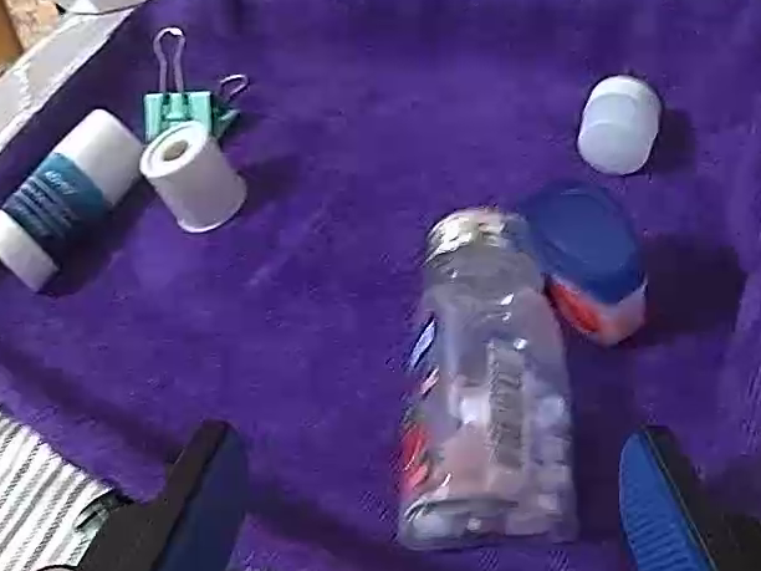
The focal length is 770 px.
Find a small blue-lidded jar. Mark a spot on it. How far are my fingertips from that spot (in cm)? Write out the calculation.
Where the fingertips would meet: pixel (441, 453), depth ≈ 12.9 cm
Small blue-lidded jar: pixel (581, 235), depth ≈ 17.8 cm
Ahead = object depth − fingertip depth = 17.8 − 12.9 = 4.9 cm
Right of the fingertips ≈ 3.3 cm
Down from the fingertips ≈ -3.8 cm
Straight-line distance = √(ahead² + right² + down²) = √(4.9² + 3.3² + (-3.8)²) = 7.0 cm
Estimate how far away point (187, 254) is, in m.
0.27
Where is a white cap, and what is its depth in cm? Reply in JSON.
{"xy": [0, 235], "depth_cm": 26.8}
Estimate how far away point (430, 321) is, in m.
0.18
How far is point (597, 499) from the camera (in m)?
0.17
